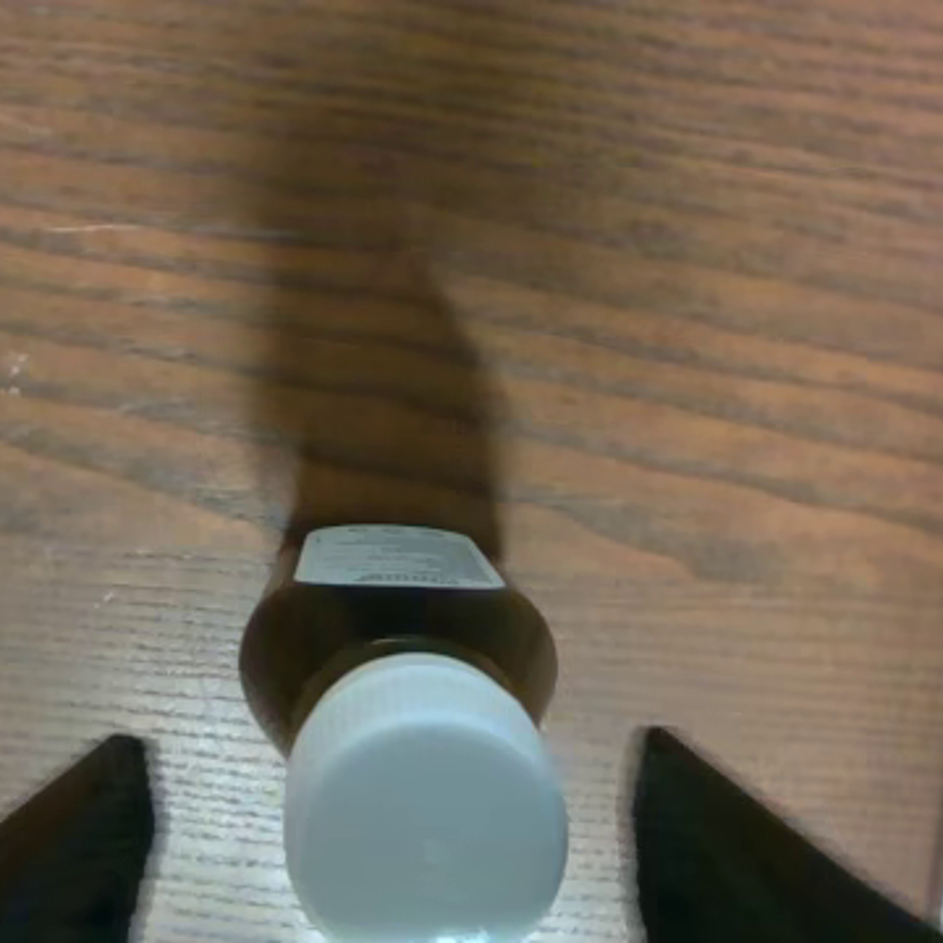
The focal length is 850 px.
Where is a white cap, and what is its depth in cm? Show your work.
Pixel: (425, 813)
Edge pixels: (286, 798), (561, 798)
Apparent size = 561 - 286 = 275 px
True size ≈ 2.7 cm
Distance from the camera = focal length * true size / apparent size = 850 * 2.7 / 275 = 8.3 cm
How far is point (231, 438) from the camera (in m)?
0.192
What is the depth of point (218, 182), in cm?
18.7
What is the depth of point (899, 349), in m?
0.193
